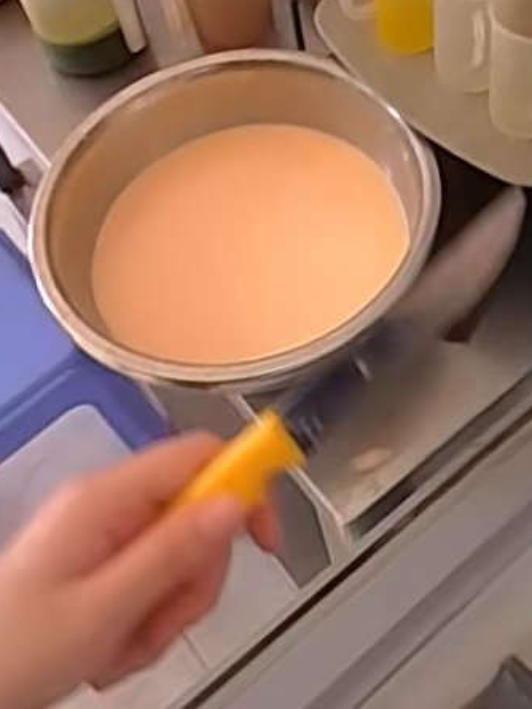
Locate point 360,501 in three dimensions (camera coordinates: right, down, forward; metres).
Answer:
(0.059, 0.087, 0.607)

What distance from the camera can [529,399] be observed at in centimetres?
62.0

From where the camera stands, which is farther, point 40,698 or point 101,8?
point 101,8

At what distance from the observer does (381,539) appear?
0.60 meters

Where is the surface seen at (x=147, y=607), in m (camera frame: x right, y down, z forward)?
(-0.038, 0.082, 0.346)

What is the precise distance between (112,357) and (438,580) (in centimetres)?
22.8

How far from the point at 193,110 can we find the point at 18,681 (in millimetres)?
439

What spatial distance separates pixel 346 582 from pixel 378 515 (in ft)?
0.14

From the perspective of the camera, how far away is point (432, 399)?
62.7cm

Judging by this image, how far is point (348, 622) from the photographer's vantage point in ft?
1.91

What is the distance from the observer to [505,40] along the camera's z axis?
51.9cm

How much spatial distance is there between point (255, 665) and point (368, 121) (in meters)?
0.34

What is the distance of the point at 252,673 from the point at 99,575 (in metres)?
0.27

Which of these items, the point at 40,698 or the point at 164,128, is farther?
the point at 164,128

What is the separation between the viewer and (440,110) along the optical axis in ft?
1.96

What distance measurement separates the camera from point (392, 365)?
0.63m

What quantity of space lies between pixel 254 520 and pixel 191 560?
0.03 meters

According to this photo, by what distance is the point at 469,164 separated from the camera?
57.1 centimetres

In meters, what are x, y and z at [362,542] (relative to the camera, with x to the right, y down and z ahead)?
(0.059, 0.109, 0.598)

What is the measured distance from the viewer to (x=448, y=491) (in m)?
0.60
